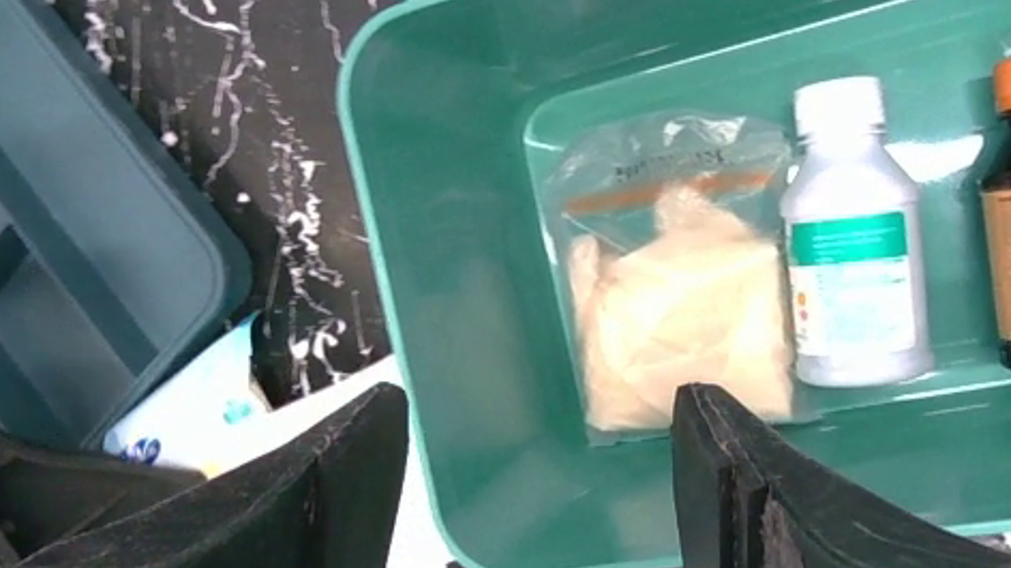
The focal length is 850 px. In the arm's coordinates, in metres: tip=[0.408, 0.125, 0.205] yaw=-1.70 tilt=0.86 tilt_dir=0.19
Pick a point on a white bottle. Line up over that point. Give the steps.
White bottle: at (855, 268)
Spot straight below the gripper: (700, 320)
Error right in the picture ≈ 0.053 m
Error up in the picture ≈ 0.021 m
Picture right, in the arm's axes = (cos(yaw), sin(yaw)) = (cos(-1.70), sin(-1.70)) = (-0.129, -0.992)
Picture up, in the arm's axes = (-sin(yaw), cos(yaw)) = (0.992, -0.129)
Move = error right * picture right + error up * picture up = 0.053 * (-0.129, -0.992) + 0.021 * (0.992, -0.129) = (0.014, -0.055) m
Goal = tip + move = (0.408, 0.125) + (0.014, -0.055) = (0.422, 0.070) m
Length of the move = sqrt(0.014^2 + (-0.055)^2) = 0.057 m
Lined up to begin with (within 0.02 m)? 0.057 >= 0.02, so no
